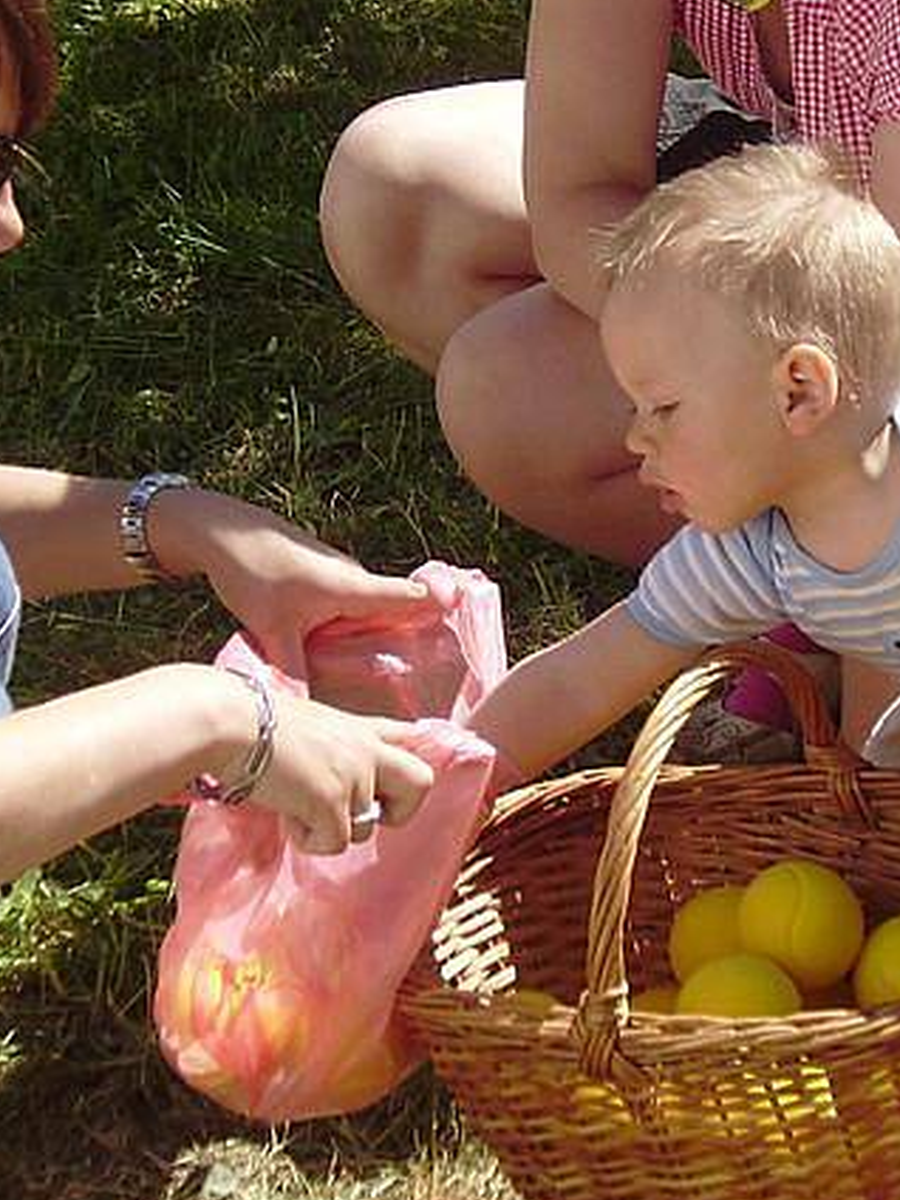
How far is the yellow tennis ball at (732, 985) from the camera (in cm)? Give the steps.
Edges: (676, 995), (803, 995)
Real size ≈ 11.1 cm
Apparent size = 803 - 676 = 127 px
Focal length ≈ 2410 px
Distance = focal length · real size / apparent size = 2410 · 11.1 / 127 = 210.6 cm
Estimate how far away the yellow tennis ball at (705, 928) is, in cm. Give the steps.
Edges: (738, 885), (674, 979)
Real size ≈ 10.6 cm
Apparent size = √((738 - 674)² + (979 - 885)²) = 114 px
Distance = focal length · real size / apparent size = 2410 · 10.6 / 114 = 224.1 cm
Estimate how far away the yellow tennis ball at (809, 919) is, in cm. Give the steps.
Edges: (806, 862), (806, 993)
Real size ≈ 11.8 cm
Apparent size = 993 - 862 = 131 px
Distance = focal length · real size / apparent size = 2410 · 11.8 / 131 = 217.1 cm
